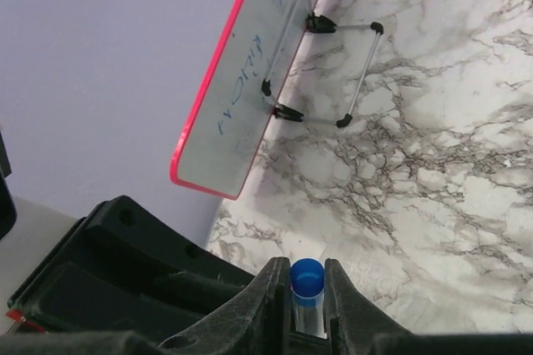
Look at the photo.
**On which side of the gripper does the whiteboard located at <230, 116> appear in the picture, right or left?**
left

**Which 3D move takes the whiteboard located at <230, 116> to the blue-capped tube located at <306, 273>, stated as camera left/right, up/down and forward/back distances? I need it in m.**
right 0.094 metres, down 0.130 metres and back 0.289 metres

